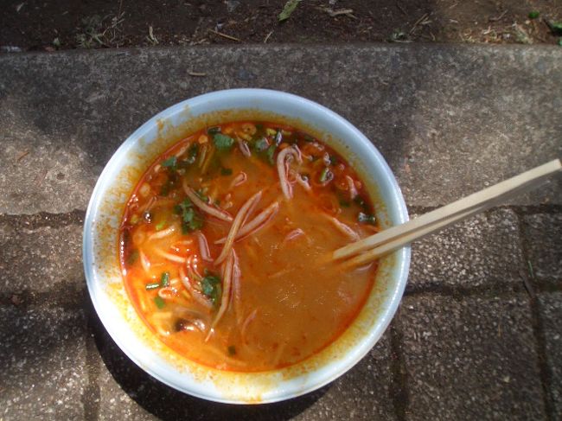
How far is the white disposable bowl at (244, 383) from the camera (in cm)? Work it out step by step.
Edges: (81, 250), (410, 250)
Real span ≈ 20.0 cm
Apparent span = 410 − 81 = 329 px
Focal length ≈ 580 px
Distance from the camera = focal length × real span ÷ apparent span = 580 × 20.0 ÷ 329 = 35.3 cm
